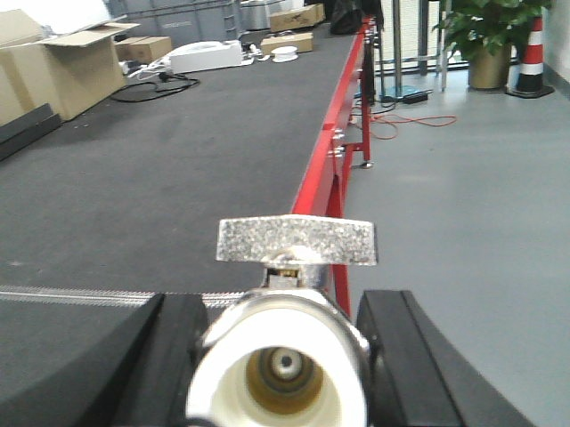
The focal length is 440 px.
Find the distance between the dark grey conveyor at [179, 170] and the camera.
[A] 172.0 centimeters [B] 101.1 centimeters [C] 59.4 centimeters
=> [B]
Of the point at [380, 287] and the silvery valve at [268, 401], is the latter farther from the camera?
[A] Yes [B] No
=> [B]
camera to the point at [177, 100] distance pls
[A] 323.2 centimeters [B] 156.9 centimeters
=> [B]
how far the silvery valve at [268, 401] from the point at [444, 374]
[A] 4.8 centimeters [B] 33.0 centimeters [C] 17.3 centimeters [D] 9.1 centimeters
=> [A]
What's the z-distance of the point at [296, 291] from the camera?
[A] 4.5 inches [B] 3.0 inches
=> [A]
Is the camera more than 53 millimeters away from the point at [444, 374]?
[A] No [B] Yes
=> [B]
